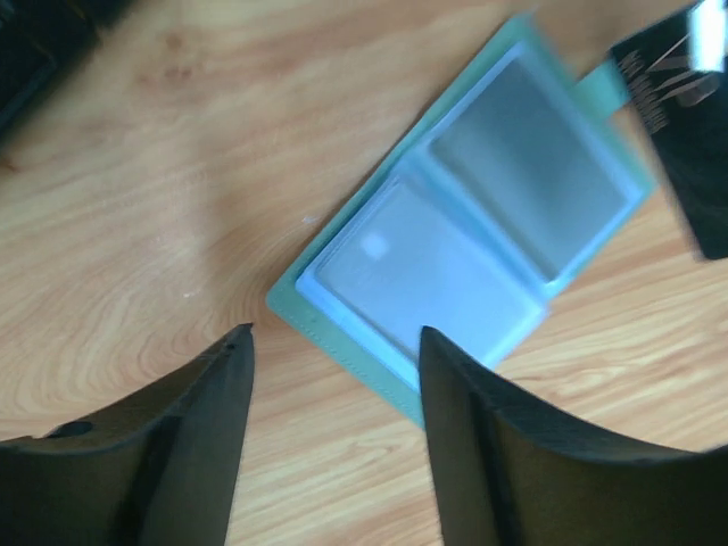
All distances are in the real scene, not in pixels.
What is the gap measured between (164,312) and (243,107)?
90 mm

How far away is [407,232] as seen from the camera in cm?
20.7

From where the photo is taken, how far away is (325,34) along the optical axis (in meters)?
0.19

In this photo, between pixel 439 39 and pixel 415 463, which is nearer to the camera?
pixel 439 39

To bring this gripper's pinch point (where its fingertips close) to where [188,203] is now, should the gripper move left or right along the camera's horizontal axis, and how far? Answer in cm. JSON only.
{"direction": "left", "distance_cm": 6.2}

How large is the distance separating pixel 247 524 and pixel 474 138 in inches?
8.12

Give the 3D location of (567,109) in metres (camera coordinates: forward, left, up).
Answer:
(0.217, -0.087, 0.071)

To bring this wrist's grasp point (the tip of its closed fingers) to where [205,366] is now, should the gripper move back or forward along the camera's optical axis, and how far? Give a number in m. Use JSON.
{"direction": "back", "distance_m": 0.046}

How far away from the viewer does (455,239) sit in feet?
0.70

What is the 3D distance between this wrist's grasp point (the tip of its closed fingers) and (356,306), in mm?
62

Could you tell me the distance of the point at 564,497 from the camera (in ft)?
0.18

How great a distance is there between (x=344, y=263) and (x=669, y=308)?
0.565 feet

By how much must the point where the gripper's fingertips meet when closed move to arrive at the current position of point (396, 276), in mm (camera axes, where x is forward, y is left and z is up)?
(62, -22, 17)

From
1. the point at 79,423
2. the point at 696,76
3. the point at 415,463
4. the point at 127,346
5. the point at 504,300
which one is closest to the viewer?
the point at 79,423

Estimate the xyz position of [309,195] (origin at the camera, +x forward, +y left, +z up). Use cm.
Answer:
(20.5, 2.3, 3.3)

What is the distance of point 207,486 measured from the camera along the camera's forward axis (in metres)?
0.09

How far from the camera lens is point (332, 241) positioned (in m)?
0.20

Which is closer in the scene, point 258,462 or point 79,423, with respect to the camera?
point 79,423

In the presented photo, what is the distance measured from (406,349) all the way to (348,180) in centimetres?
7.8

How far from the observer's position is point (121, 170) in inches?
7.38

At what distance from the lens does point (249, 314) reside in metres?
0.21

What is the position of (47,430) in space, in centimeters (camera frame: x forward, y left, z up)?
(20.2, 13.6, -6.8)

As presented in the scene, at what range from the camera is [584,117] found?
0.719 ft

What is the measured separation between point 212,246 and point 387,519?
0.529ft

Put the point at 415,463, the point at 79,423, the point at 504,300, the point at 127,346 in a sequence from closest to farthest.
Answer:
the point at 79,423, the point at 127,346, the point at 504,300, the point at 415,463

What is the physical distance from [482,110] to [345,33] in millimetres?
64

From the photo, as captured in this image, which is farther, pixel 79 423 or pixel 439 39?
pixel 439 39
